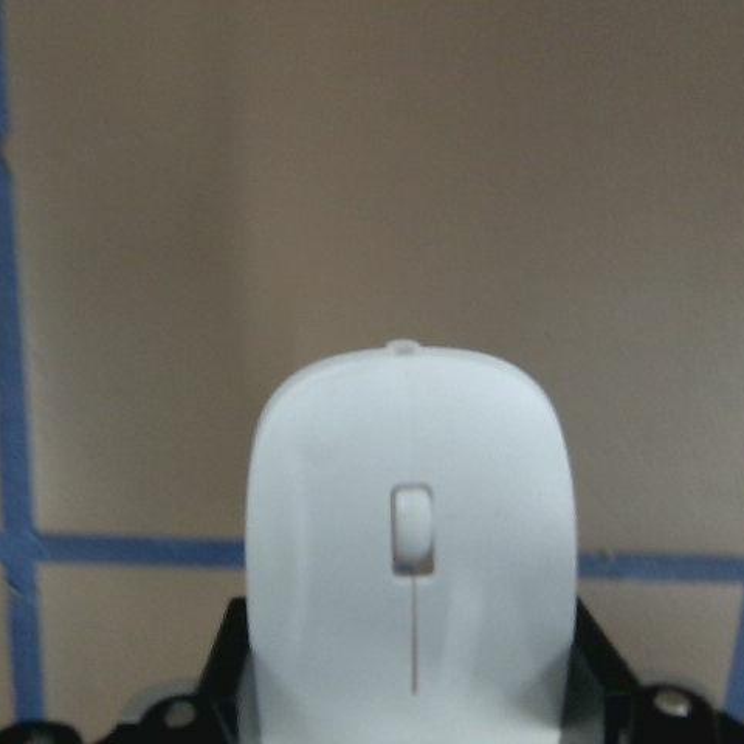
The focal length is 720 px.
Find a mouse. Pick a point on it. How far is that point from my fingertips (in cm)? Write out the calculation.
Where the fingertips would meet: at (401, 631), depth ≈ 16.0 cm
Mouse: at (413, 512), depth ≈ 12.3 cm
Forward = object depth - fingertip depth = 12.3 - 16.0 = -3.7 cm
Right of the fingertips ≈ -0.1 cm
Down from the fingertips ≈ -3.4 cm
Distance = sqrt(forward^2 + right^2 + down^2) = sqrt((-3.7)^2 + (-0.1)^2 + (-3.4)^2) = 5.0 cm
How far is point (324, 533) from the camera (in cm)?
12.4
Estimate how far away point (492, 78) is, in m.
0.197
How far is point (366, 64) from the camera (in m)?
0.194
